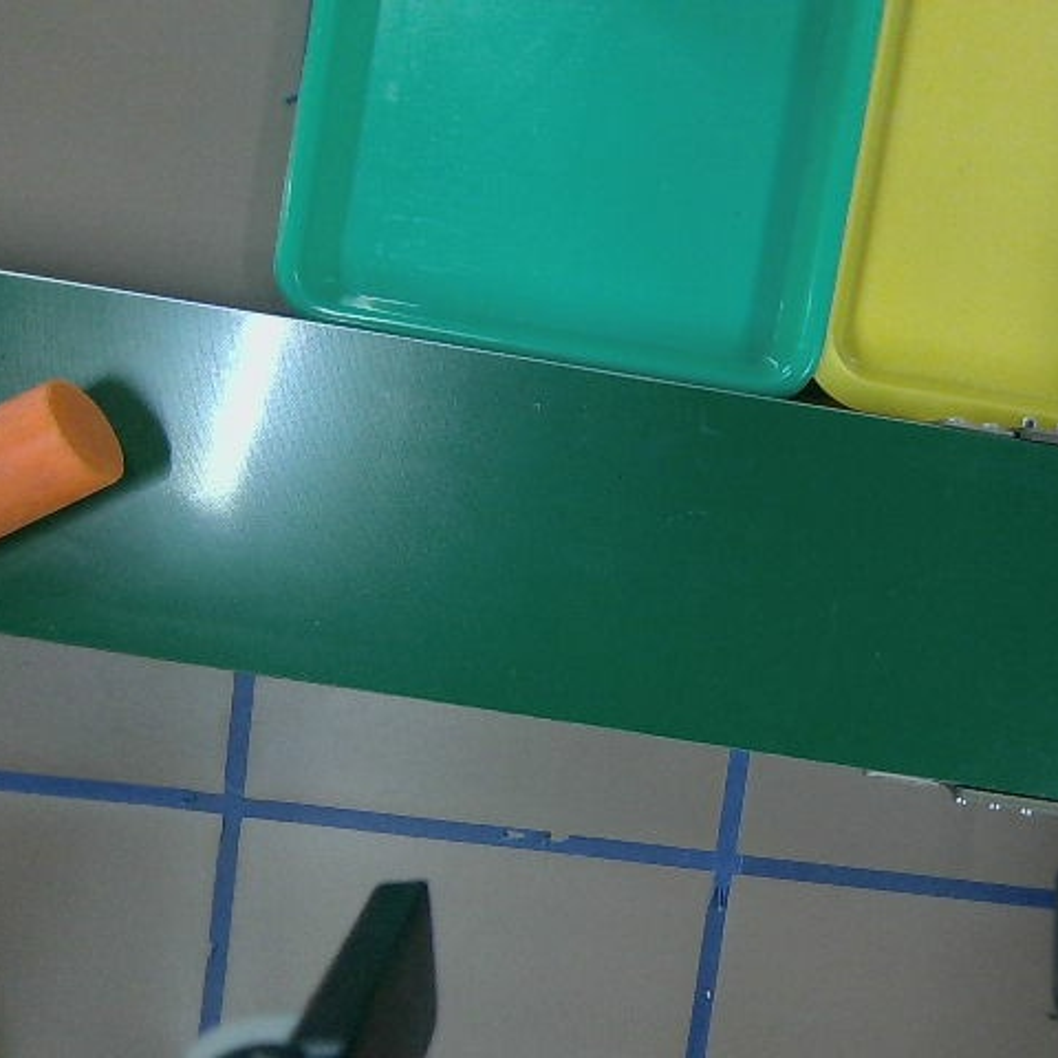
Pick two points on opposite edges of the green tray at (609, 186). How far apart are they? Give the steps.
Real size ≈ 24.9 cm
Edge pixels: (299, 114), (847, 201)
Apparent size = √((847 - 299)² + (201 - 114)²) = 555 px
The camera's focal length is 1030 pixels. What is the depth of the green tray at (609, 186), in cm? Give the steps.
Distance from the camera = focal length × real size / apparent size = 1030 × 24.9 / 555 = 46.2 cm
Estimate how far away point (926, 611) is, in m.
0.434
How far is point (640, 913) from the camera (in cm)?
51.1
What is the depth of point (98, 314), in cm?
42.2
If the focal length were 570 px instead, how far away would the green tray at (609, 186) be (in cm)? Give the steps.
Distance from the camera = focal length × real size / apparent size = 570 × 24.9 / 555 = 25.6 cm
